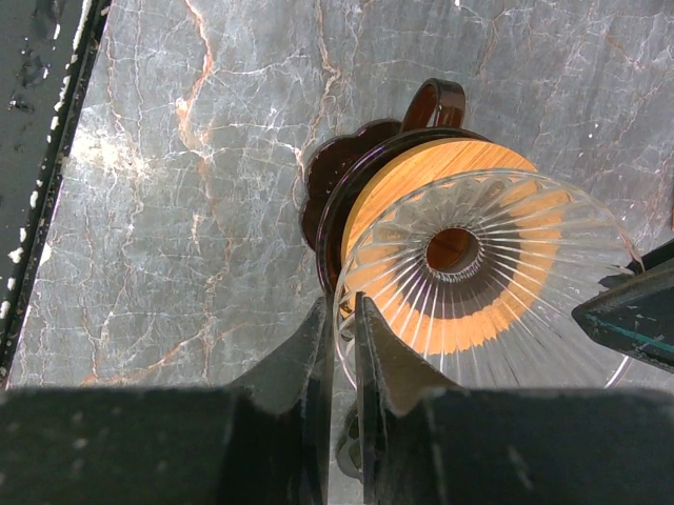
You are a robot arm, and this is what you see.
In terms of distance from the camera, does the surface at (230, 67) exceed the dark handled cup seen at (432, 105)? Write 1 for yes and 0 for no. 1
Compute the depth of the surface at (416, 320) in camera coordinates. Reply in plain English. It's roughly 20.1 centimetres from the lens.
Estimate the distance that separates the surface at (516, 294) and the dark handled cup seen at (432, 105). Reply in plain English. approx 9.1 centimetres
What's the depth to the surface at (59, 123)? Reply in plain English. The surface at (59, 123) sits about 22.8 centimetres away.
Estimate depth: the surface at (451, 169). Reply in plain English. Depth: 18.3 centimetres.
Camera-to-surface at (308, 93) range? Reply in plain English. It's roughly 25.1 centimetres from the lens.
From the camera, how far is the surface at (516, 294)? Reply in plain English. Around 20.0 centimetres.
